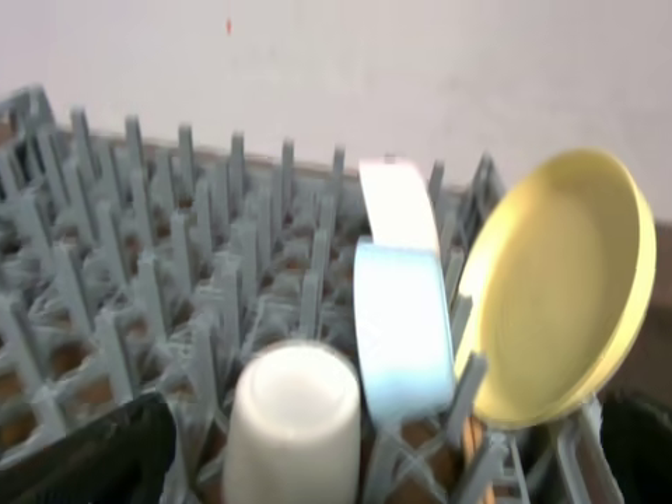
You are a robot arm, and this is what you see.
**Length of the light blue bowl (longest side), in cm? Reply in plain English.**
End to end, the light blue bowl spans about 9.6 cm.

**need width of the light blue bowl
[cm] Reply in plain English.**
To fit around the light blue bowl, the fingers should spread 5.0 cm.

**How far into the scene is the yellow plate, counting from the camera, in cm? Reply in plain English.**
The scene depth at the yellow plate is 30.0 cm.

